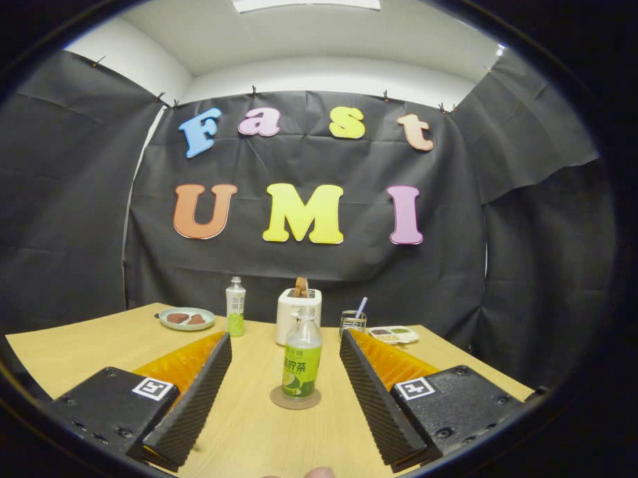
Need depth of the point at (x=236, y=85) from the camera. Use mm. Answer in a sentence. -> The estimated depth of the point at (x=236, y=85) from the camera is 1055 millimetres.
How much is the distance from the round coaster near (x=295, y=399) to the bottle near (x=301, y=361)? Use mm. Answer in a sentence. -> Between the round coaster near (x=295, y=399) and the bottle near (x=301, y=361), the distance is 112 millimetres.
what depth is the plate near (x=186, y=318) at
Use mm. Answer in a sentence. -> The camera sees the plate near (x=186, y=318) at a depth of 644 millimetres.
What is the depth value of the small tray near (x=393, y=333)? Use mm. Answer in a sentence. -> The camera depth at the small tray near (x=393, y=333) is 651 millimetres.
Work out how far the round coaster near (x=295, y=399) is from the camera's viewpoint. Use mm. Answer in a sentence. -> The range from the camera to the round coaster near (x=295, y=399) is 304 millimetres.
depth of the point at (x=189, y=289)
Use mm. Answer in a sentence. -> The camera depth at the point at (x=189, y=289) is 840 millimetres.
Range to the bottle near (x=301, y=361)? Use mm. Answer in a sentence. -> The camera is separated from the bottle near (x=301, y=361) by 310 millimetres.
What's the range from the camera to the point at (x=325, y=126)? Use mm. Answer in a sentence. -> The distance between the camera and the point at (x=325, y=126) comes out to 967 millimetres.
